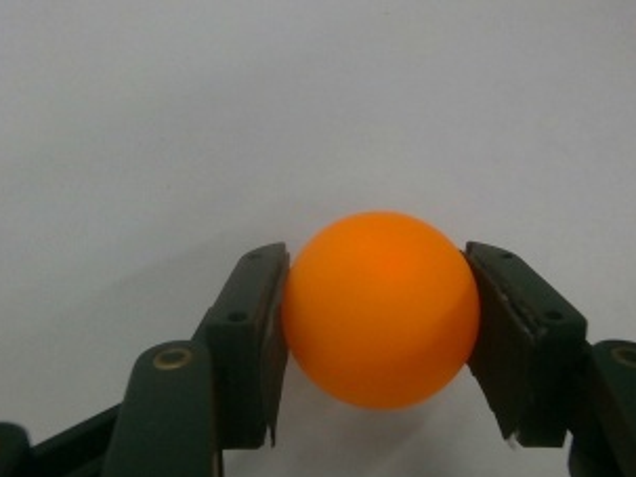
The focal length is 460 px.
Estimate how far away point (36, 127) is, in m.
0.14
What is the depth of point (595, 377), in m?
0.06
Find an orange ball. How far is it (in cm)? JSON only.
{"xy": [383, 299], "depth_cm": 6.9}
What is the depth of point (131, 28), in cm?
16.5
